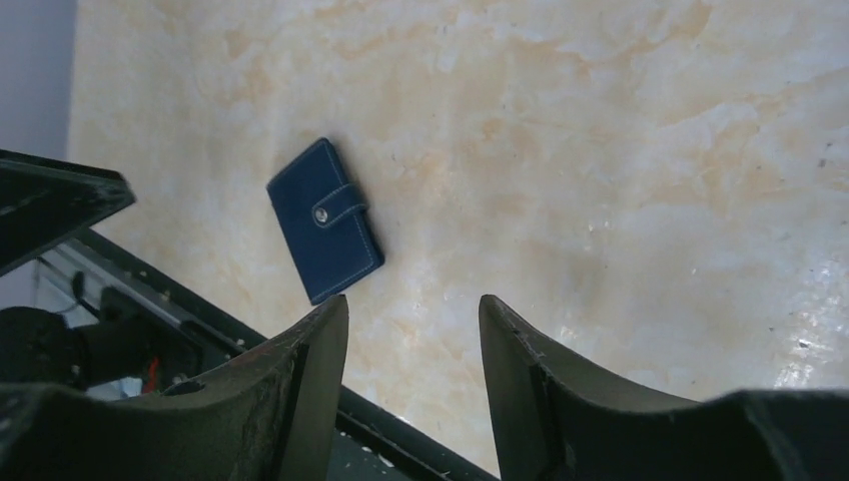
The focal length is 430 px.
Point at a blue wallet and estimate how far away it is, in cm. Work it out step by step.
Pixel: (316, 200)
Edge pixels: (299, 155), (350, 284)
Apparent size = √((350 − 299)² + (284 − 155)²) = 139 px
Real size ≈ 10.5 cm
Distance = focal length × real size / apparent size = 430 × 10.5 / 139 = 32.5 cm
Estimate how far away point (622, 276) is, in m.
0.230
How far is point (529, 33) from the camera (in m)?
0.249
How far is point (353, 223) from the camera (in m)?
0.301
